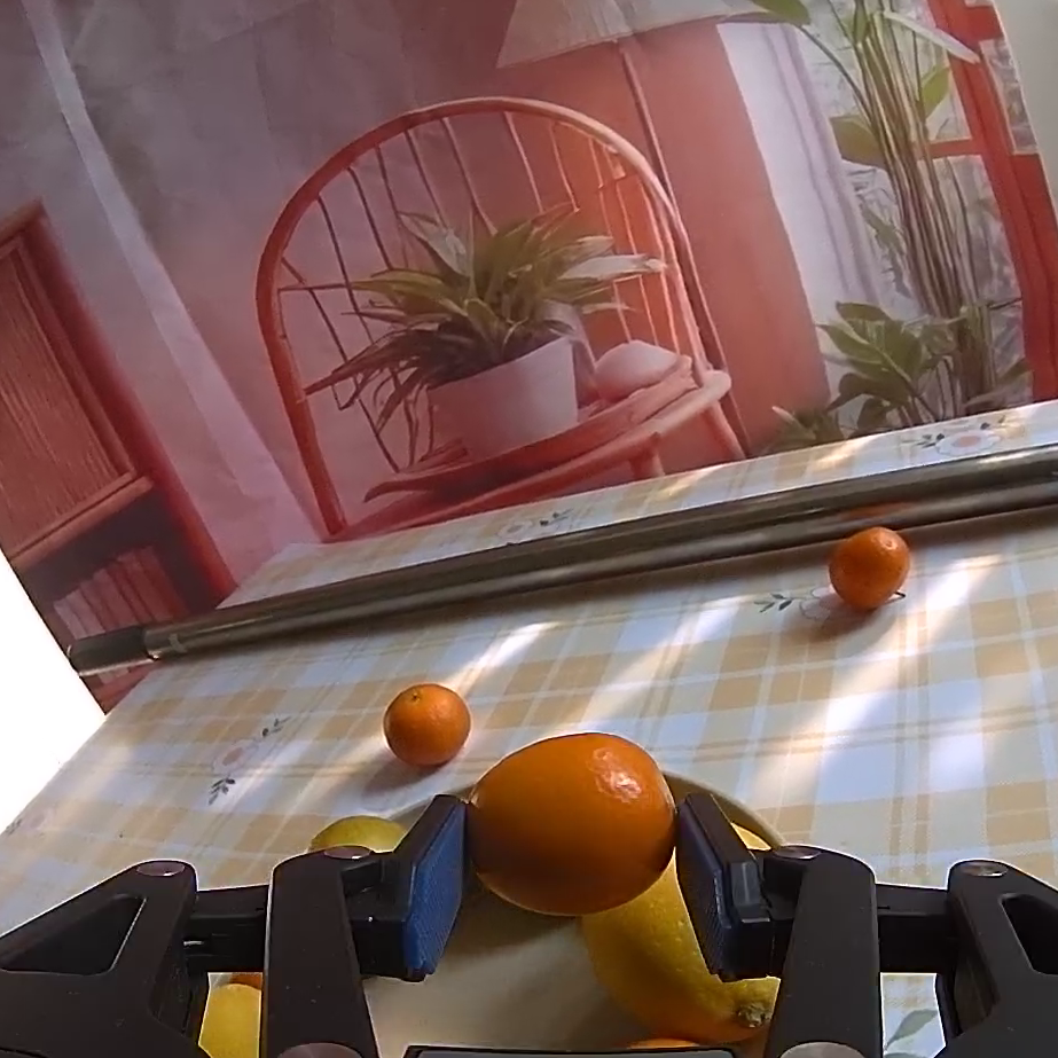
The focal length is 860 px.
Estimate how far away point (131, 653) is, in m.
0.63
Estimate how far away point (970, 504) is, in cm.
36.0
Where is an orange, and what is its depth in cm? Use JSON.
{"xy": [570, 823], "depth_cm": 13.2}
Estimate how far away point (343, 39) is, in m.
0.62
